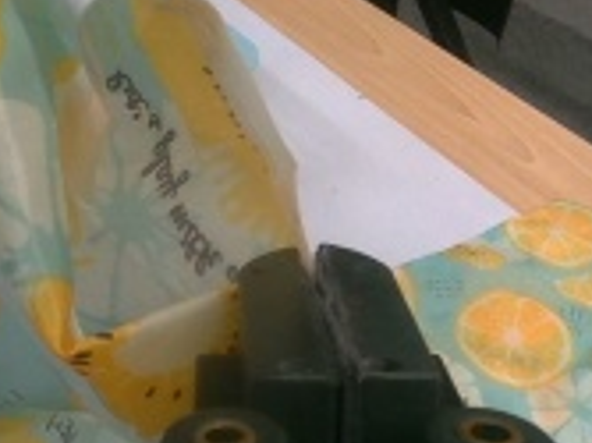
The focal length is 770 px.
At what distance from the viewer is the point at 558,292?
0.38 m

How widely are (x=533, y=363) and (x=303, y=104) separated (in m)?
0.22

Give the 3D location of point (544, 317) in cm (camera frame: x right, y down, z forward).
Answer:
(11.5, 4.5, 36.7)

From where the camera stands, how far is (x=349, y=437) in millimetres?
80

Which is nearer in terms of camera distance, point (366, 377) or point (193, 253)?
point (366, 377)

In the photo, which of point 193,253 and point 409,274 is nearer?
point 193,253

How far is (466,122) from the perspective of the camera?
505 millimetres

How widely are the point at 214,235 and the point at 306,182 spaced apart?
0.32 m

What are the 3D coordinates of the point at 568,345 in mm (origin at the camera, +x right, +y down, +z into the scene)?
(124, 57, 357)

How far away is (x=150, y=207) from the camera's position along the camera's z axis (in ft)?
0.41

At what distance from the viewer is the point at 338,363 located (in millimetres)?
84

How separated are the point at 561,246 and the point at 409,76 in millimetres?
189

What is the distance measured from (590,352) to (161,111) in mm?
287

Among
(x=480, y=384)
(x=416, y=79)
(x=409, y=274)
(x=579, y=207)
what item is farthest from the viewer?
(x=416, y=79)

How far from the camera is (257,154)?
0.12 meters

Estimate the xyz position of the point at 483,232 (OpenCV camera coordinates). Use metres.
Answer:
(0.098, 0.006, 0.413)

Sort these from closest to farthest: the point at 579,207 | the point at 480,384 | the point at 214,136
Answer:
the point at 214,136
the point at 480,384
the point at 579,207

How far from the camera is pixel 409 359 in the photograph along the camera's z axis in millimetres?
81

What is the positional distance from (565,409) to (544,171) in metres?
0.18

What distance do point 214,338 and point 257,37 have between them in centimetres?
45.0

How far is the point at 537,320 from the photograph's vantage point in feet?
1.20

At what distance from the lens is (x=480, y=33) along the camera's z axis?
173.0 centimetres

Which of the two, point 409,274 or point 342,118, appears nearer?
point 409,274
